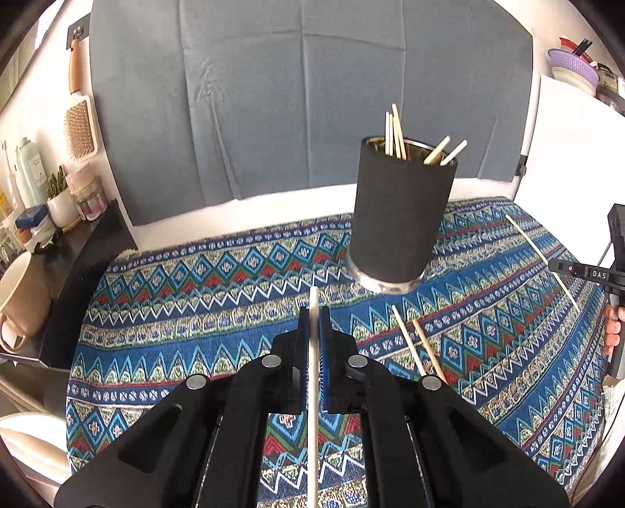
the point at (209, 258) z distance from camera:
0.32 metres
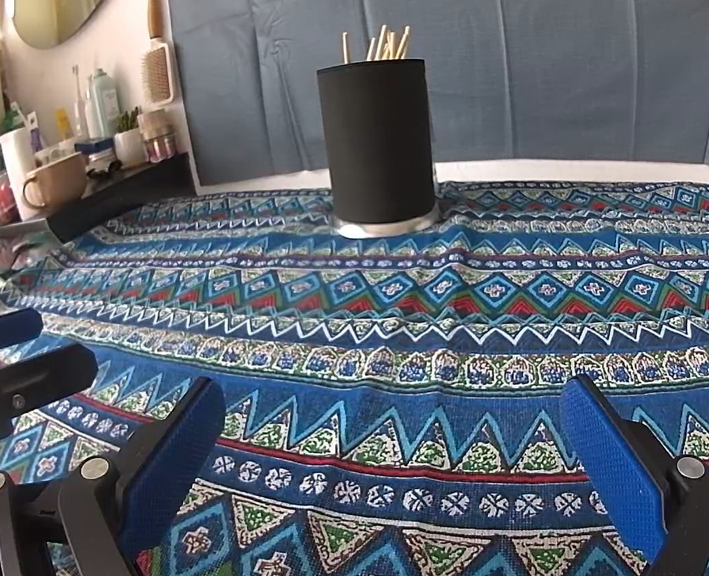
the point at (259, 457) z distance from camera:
0.18 metres
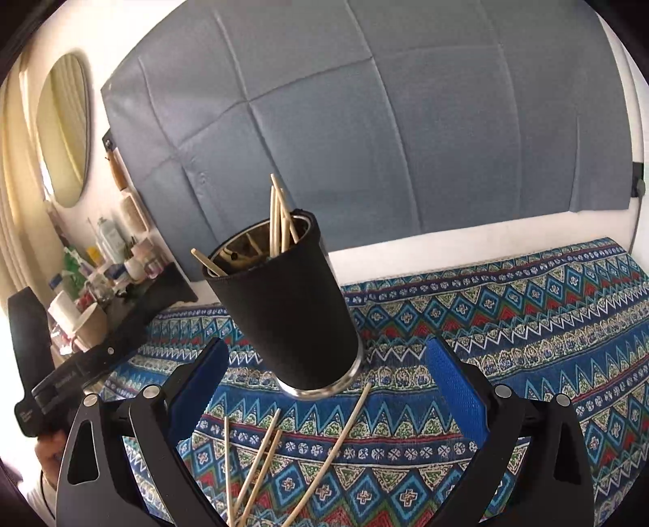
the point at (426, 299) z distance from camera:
0.30 metres
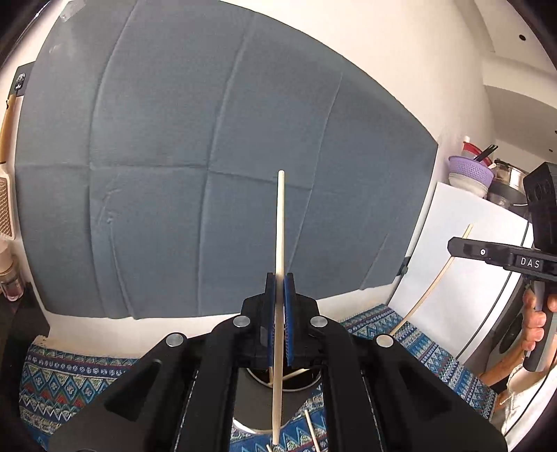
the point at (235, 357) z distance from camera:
0.06 metres
